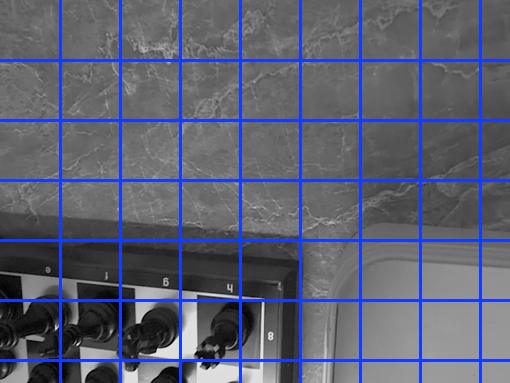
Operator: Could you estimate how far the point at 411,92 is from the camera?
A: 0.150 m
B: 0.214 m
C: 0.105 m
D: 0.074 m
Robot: A
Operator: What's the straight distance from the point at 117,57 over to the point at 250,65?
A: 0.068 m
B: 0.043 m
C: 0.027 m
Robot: A
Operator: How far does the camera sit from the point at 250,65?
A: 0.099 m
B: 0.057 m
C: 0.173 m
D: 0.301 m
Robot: C
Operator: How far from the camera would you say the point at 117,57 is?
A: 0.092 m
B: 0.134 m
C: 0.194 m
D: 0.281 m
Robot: C
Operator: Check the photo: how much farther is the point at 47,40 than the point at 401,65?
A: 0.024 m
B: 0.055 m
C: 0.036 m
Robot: B
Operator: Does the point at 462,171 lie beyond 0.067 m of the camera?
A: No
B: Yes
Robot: B
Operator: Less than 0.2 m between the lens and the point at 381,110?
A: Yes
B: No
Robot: A
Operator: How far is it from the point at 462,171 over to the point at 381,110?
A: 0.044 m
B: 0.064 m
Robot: A
